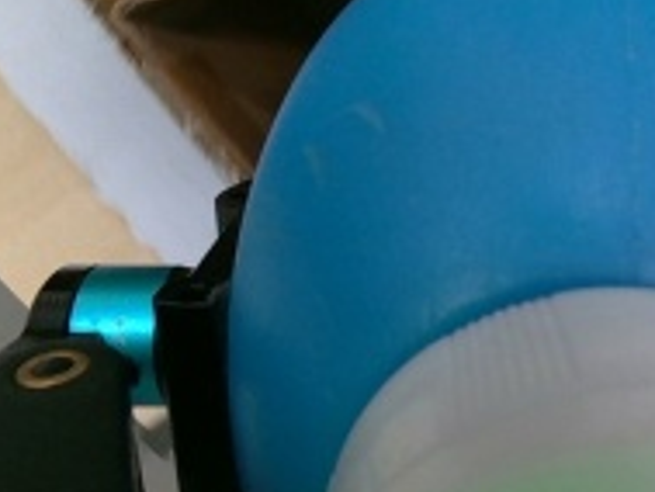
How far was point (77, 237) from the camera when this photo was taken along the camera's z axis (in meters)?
0.367

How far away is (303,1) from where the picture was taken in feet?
0.996

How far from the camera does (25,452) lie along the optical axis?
0.078m

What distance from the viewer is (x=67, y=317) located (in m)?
0.106

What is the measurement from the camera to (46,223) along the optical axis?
36.7 centimetres

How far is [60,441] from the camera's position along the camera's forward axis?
0.079m

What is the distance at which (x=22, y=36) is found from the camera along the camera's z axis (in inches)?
13.20

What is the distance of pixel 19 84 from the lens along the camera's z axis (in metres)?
0.343

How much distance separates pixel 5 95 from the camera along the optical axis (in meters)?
0.346
